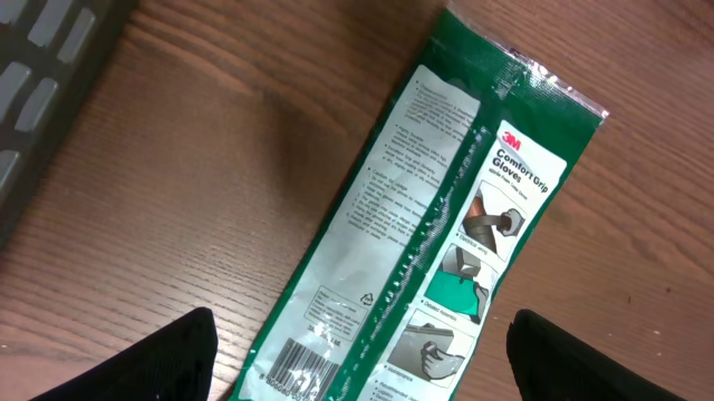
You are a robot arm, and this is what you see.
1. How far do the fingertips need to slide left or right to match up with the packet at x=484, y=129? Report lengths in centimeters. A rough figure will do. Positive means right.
8
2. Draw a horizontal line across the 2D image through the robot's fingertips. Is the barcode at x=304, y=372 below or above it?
Below.
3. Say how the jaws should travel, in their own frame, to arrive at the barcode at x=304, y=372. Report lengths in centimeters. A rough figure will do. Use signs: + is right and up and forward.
(-3, -12, 8)
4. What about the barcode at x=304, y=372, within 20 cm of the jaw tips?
Yes.
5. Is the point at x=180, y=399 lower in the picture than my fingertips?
Yes.
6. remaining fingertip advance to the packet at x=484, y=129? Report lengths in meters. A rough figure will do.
0.17
